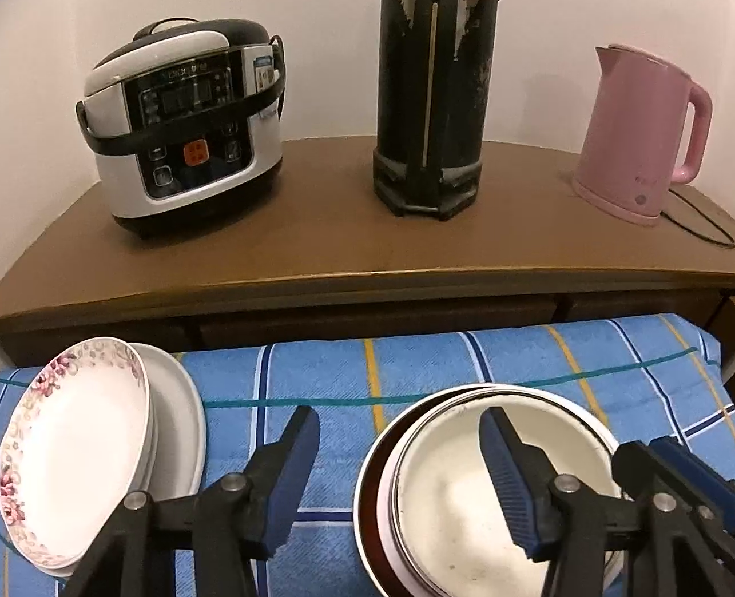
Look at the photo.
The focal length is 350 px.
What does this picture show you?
It shows kitchen appliances on a brown surface behind dishes and bowls on a blue checked cloth, with gripper fingers in the foreground.
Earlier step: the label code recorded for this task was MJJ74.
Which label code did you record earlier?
The label code I recorded was MJJ74.
So how far away from us is the blue checked cloth at [337, 370] in this picture? A rough figure will do.
10in.
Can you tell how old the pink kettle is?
No, I can't tell the kettle's age from this photo.
Does the camera see the tall black flask at [434, 72] from a shorter distance than the white bowl at [451, 507]? Answer yes or no.
No
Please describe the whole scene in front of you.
A rice cooker, a tall black cylindrical object and a pink kettle stand on a brown surface against a pale wall. In front of them, a blue checked cloth holds floral and plain white dishes on the left and a stack of nested bowls nearer the middle. Dark gripper fingers reach in from the bottom of the view.
